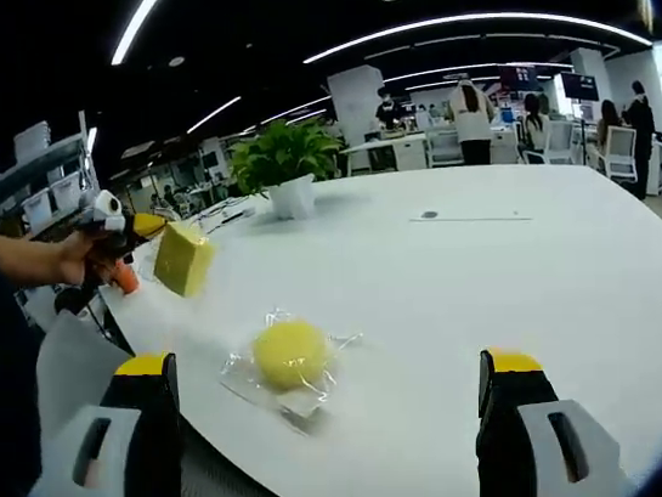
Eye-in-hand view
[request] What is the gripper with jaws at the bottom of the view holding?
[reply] Nothing, its jaws are empty
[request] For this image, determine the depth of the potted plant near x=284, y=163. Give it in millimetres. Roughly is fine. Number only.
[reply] 735
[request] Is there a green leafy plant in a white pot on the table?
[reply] Yes, there is
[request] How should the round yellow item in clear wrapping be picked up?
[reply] Close the jaws gently around its round body rather than pinching only the loose plastic, so it isn't squashed or dropped.
